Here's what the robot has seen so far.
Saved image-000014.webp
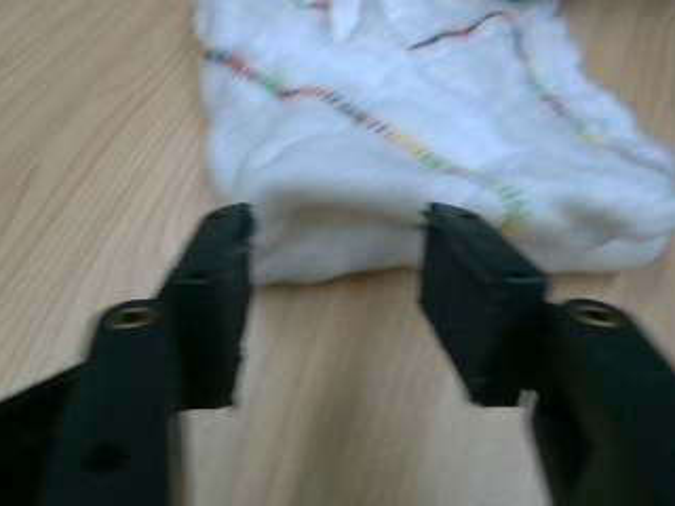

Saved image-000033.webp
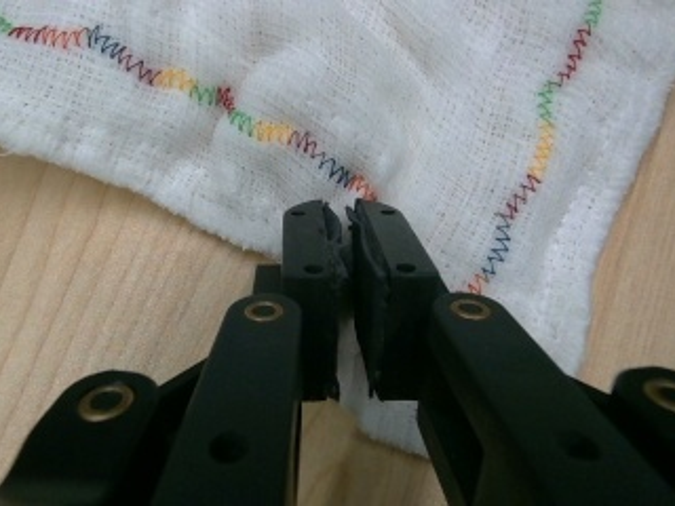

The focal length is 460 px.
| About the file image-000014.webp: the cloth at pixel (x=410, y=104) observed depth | 14.9 centimetres |
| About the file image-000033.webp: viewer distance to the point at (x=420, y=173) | 11.8 centimetres |
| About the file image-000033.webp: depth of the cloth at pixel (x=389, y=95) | 12.4 centimetres |
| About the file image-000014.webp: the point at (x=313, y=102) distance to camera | 14.8 centimetres |
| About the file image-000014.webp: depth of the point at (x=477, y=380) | 8.5 centimetres |
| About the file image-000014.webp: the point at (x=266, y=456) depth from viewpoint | 13.1 centimetres |
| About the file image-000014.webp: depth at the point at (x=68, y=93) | 20.5 centimetres |
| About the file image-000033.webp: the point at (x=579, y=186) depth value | 12.0 centimetres |
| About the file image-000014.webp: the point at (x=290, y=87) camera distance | 15.3 centimetres |
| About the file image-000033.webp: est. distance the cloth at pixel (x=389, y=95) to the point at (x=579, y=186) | 5.4 centimetres |
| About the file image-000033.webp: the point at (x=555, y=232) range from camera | 11.6 centimetres |
